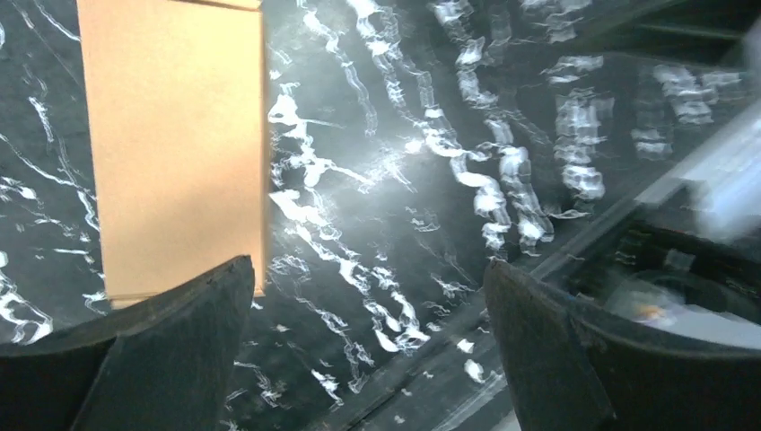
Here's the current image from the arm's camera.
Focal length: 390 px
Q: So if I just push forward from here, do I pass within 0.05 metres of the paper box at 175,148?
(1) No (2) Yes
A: 1
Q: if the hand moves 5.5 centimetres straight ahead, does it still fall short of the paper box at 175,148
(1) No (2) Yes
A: 2
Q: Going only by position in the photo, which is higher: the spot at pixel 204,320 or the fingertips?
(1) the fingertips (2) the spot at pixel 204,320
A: 1
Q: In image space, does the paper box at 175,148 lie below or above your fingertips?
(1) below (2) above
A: 2
